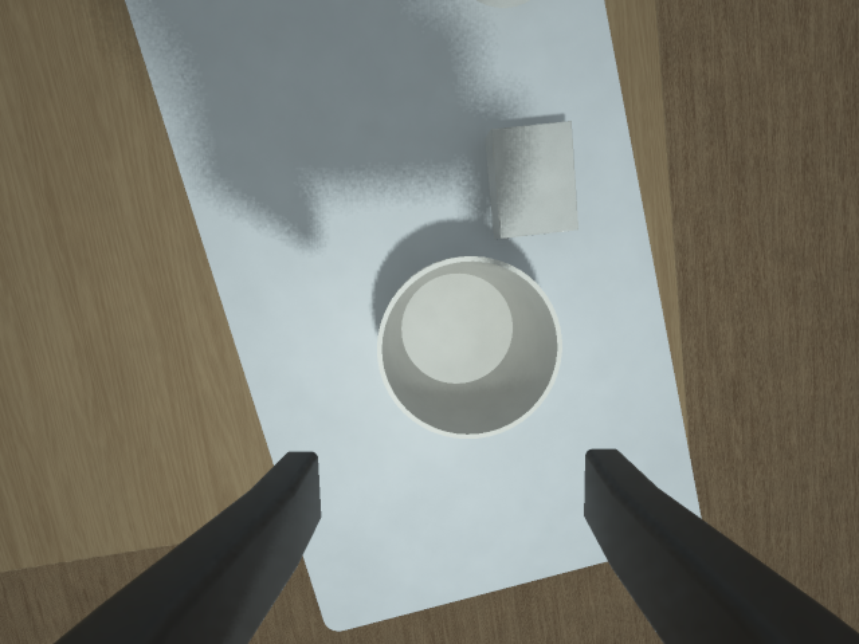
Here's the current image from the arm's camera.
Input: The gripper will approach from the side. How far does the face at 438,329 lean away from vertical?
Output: around 90°
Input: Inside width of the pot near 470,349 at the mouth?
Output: around 120 mm
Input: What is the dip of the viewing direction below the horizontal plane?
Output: around 82°
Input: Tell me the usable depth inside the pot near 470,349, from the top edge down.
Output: around 91 mm
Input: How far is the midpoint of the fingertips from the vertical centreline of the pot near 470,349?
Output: around 30 mm
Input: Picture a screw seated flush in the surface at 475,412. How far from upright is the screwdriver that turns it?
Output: around 85°
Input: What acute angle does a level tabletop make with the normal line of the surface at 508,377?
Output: around 12°
